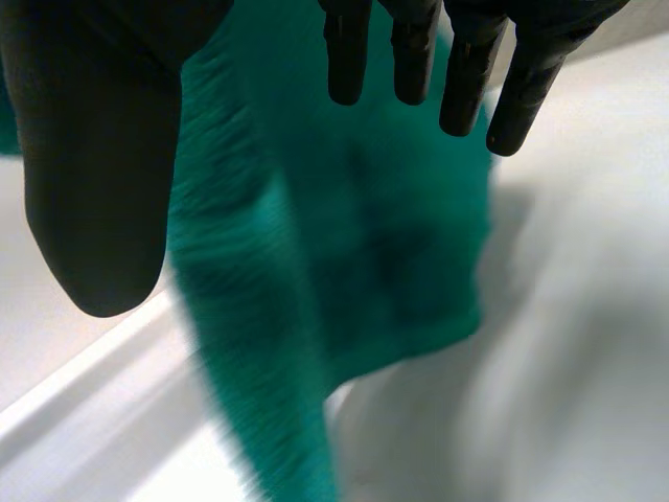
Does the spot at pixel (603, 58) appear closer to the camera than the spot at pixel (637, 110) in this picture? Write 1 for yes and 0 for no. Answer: 0
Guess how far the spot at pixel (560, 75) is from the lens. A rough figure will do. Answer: The depth is 602 mm.
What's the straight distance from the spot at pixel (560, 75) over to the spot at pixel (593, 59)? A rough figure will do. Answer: About 46 mm.
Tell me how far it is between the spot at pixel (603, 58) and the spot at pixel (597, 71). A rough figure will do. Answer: It comes to 54 mm.
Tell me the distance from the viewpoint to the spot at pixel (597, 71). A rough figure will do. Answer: I'd say 540 mm.
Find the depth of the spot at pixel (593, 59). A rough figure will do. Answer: It's roughly 589 mm from the lens.
